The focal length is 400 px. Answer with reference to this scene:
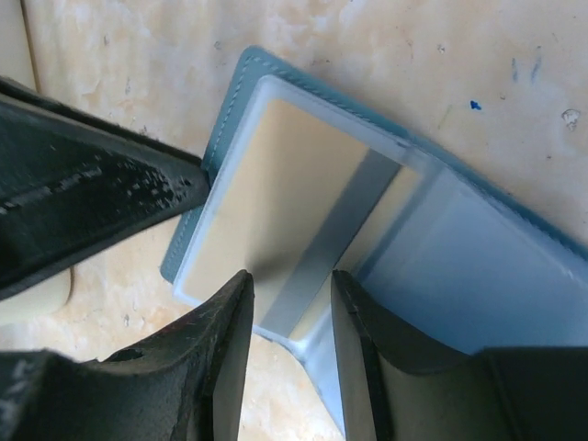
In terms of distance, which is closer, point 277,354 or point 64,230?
point 64,230

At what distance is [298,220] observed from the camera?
141 mm

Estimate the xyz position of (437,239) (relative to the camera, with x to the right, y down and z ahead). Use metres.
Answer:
(0.046, 0.006, 0.124)

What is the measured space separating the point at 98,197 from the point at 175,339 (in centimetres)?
6.3

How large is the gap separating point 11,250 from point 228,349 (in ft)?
0.251

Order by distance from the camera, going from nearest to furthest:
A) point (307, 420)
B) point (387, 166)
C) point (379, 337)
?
point (379, 337) → point (387, 166) → point (307, 420)

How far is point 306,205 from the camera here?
13.8 cm

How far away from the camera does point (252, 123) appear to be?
0.428 ft

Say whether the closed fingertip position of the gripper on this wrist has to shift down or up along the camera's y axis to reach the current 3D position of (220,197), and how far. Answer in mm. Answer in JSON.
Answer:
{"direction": "up", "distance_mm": 29}

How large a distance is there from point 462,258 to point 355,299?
0.126 feet

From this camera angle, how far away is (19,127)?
4.41 inches

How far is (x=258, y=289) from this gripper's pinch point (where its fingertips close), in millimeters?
16

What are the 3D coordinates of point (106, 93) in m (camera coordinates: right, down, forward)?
(-0.118, -0.080, 0.252)

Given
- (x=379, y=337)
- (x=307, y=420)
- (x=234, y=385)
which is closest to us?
(x=379, y=337)

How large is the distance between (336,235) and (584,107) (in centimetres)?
8.1

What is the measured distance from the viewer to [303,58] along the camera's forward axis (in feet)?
0.523

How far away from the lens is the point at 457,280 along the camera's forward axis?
12.1cm

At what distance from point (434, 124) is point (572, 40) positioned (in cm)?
4.2

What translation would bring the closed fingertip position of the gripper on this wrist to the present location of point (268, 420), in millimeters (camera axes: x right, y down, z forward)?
(-12, 73, 37)

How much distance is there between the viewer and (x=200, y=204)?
0.452 feet

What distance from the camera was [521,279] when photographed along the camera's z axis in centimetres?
11.2

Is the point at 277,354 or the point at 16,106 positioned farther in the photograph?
the point at 277,354

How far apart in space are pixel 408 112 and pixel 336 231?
0.048m

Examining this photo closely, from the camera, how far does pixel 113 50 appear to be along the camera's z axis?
24.4cm

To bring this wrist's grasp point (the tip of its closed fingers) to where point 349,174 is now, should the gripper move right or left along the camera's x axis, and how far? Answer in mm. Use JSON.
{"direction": "right", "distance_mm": 18}

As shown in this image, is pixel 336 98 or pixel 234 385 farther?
pixel 336 98

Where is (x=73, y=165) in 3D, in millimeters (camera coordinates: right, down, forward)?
(-66, -16, 120)
